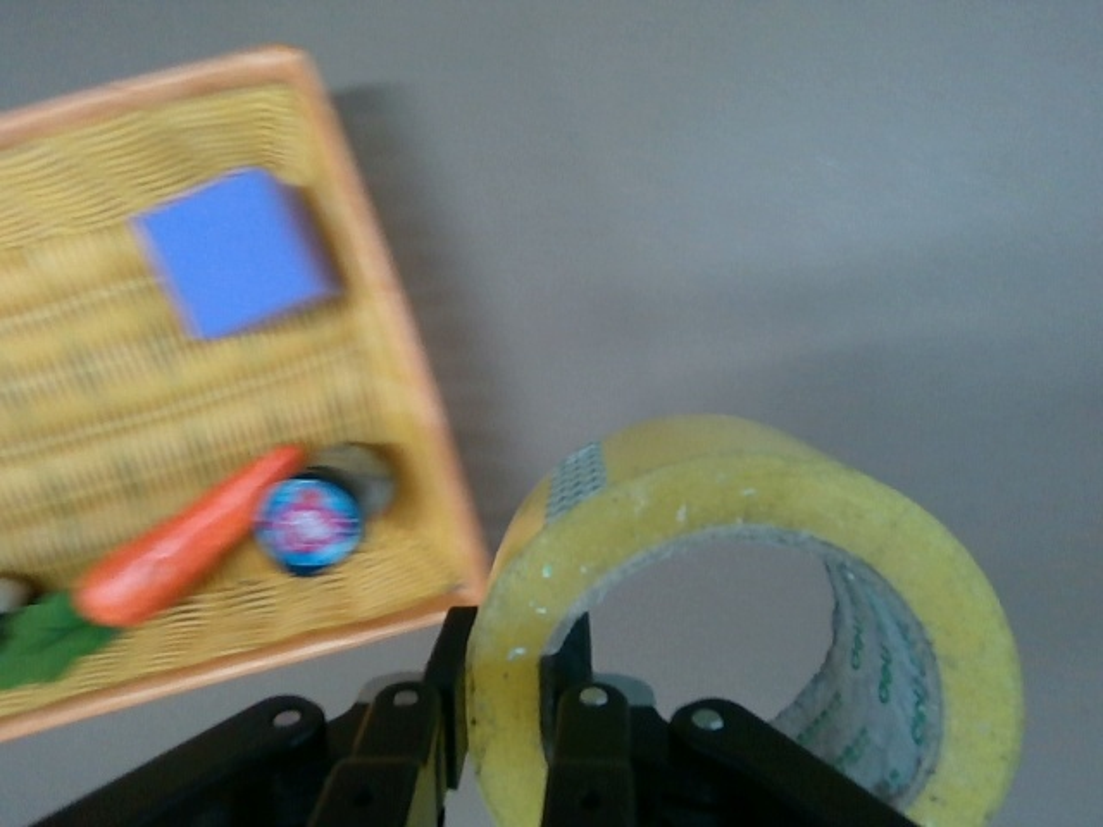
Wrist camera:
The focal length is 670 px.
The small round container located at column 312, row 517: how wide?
Roughly 41 millimetres

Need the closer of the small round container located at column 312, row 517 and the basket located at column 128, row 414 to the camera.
The small round container

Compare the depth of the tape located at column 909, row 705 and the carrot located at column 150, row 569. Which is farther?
The carrot

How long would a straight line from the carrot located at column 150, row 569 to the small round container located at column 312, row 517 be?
Roughly 121 millimetres

